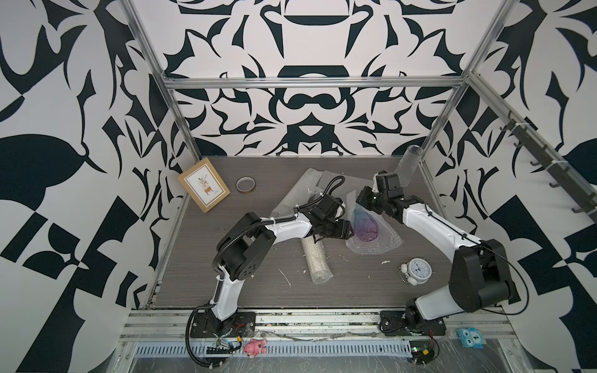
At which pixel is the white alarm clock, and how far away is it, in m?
(417, 271), 0.826 m
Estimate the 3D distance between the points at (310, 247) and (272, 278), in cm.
17.5
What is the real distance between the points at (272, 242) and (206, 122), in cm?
81.0
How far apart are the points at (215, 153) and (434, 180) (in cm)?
113.1
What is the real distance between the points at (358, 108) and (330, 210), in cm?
54.9
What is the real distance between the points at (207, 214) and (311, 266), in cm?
49.4
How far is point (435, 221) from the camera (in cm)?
55.2
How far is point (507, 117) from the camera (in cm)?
69.6
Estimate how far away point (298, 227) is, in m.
0.649
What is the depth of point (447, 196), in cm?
106.9
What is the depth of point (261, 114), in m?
1.082
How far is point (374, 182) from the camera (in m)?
1.117
